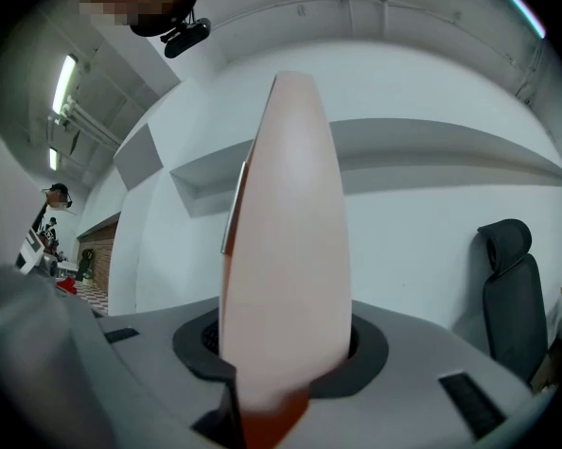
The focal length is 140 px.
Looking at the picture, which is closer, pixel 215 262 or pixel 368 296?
pixel 368 296

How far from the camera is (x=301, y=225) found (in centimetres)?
6.6

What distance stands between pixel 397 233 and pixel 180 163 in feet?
2.60

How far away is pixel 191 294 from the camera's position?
0.46 metres

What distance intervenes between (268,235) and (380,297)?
419mm

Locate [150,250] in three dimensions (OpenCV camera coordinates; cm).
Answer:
(-43.8, 9.3, 37.9)

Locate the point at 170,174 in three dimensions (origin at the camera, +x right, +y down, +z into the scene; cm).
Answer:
(-45.0, -20.2, 47.7)

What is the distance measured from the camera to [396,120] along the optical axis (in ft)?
0.94

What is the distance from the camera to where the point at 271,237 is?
63mm

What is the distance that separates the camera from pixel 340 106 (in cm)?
33.7

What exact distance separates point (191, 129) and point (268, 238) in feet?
2.62

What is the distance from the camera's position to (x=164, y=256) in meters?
0.42

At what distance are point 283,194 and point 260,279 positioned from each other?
1.61 inches

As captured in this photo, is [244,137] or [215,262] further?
[215,262]

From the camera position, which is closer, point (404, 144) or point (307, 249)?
point (307, 249)

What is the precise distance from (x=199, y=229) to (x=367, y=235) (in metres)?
0.61

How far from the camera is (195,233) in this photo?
1.773ft

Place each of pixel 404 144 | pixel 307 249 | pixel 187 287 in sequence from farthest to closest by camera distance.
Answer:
pixel 187 287 → pixel 404 144 → pixel 307 249

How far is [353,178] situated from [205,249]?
587 millimetres

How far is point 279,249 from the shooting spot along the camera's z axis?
0.06 m

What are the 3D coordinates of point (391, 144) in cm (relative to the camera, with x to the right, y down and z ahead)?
(37.8, -27.2, 37.6)

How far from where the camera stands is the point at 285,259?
2.39 inches

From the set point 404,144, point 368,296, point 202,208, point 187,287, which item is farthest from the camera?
point 202,208
